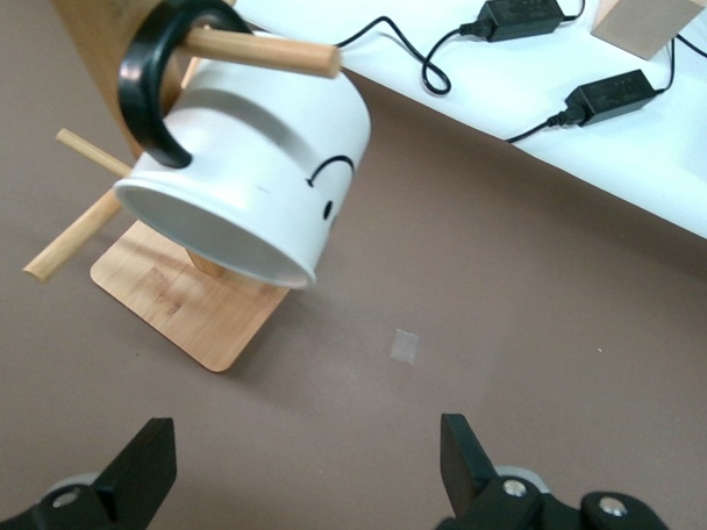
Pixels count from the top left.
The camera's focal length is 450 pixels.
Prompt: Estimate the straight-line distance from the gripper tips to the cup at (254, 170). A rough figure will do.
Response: ~0.10 m

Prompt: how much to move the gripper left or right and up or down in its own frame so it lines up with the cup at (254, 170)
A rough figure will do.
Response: left by 0.02 m, up by 0.09 m

